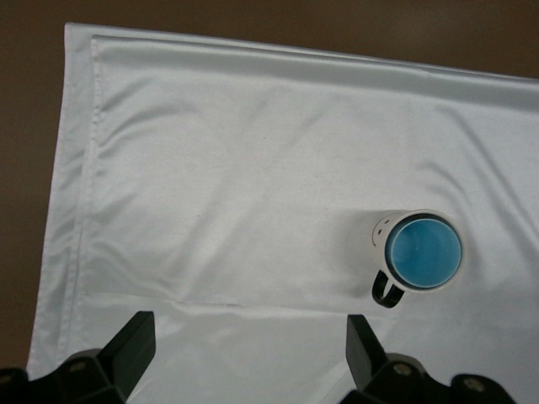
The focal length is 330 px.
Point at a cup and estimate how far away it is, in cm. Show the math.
Location: (424, 268)
Edges: (376, 259), (462, 257)
Apparent span = √((462 - 376)² + (259 - 257)²) = 86 px
Physical span ≈ 8.9 cm
Distance from the camera = focal length · physical span / apparent span = 330 · 8.9 / 86 = 34.2 cm
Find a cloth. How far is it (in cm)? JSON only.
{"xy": [223, 166], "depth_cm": 44.9}
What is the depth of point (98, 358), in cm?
11.6
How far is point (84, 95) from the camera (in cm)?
45.5
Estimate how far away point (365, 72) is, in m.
0.44
